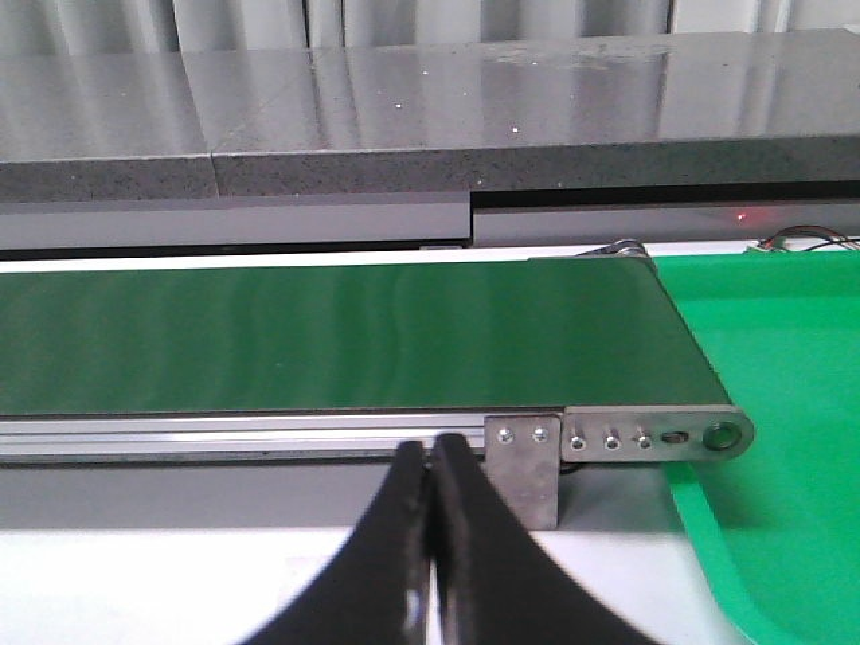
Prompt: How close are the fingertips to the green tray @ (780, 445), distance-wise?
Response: about 0.309 m

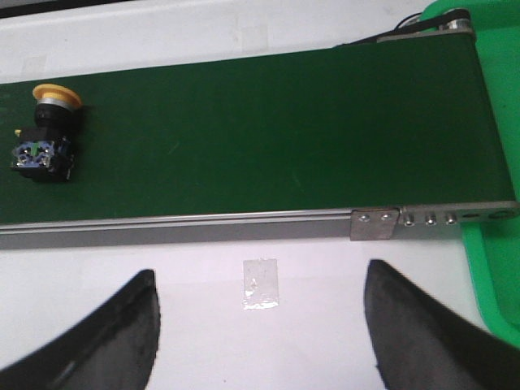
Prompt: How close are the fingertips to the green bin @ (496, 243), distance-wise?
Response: about 0.284 m

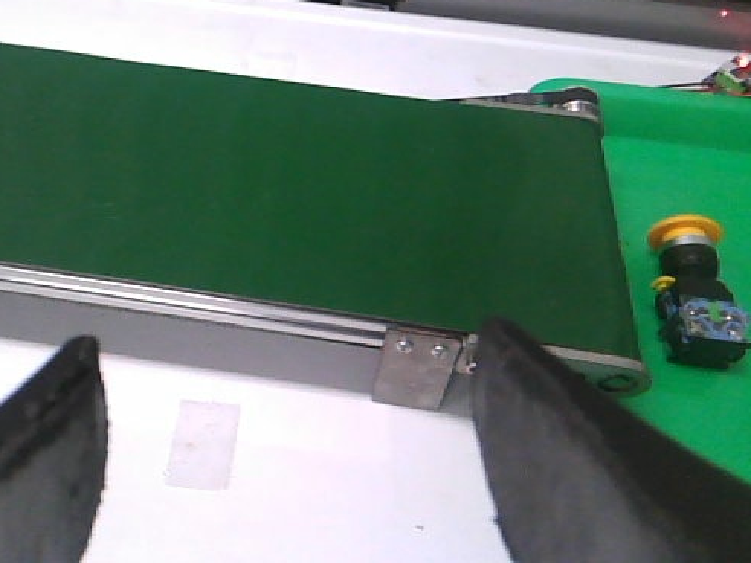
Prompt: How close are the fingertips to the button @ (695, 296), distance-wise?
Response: about 0.348 m

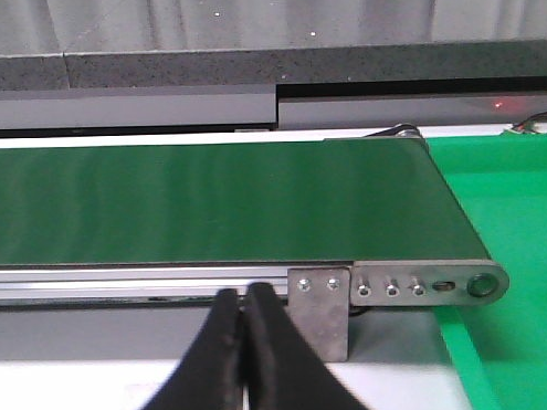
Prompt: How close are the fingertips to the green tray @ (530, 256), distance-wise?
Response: about 0.344 m

